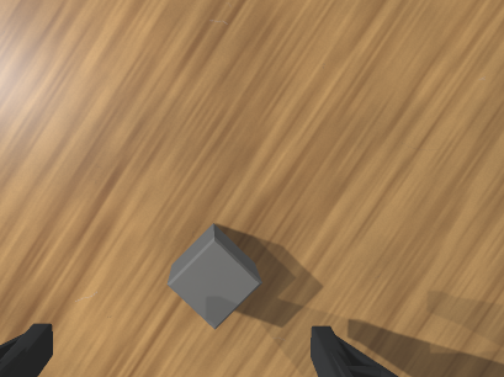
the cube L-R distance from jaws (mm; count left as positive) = -8
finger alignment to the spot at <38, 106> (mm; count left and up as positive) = [83, 71]
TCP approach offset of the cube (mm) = 72
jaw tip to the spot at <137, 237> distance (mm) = 108
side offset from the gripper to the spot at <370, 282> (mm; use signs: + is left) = -94
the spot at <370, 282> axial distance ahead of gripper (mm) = 106
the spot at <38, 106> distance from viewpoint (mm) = 218
